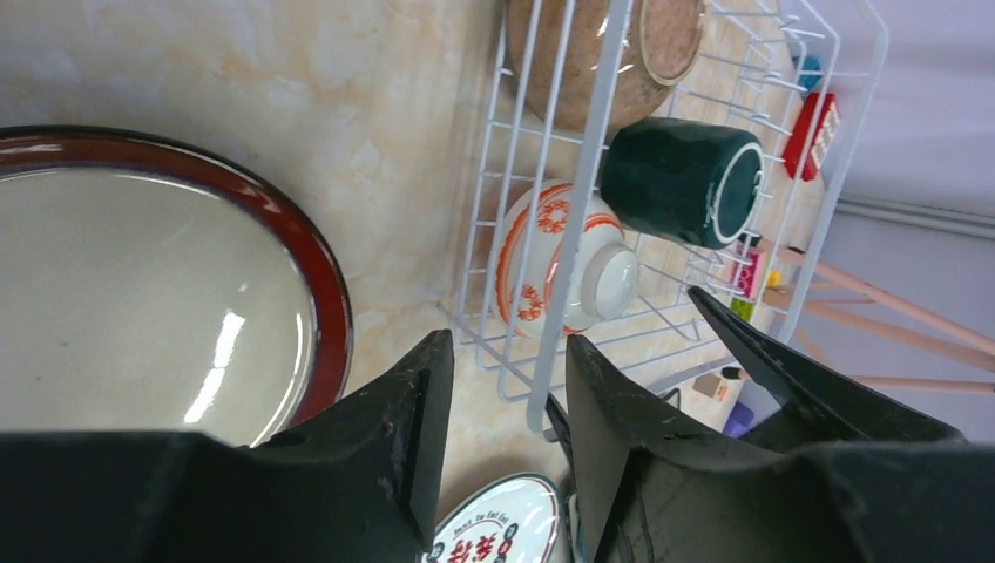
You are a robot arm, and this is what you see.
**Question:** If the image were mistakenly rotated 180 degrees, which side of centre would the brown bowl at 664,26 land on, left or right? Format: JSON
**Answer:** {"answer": "left"}

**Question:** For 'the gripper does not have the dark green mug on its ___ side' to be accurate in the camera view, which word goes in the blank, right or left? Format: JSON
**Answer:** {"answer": "left"}

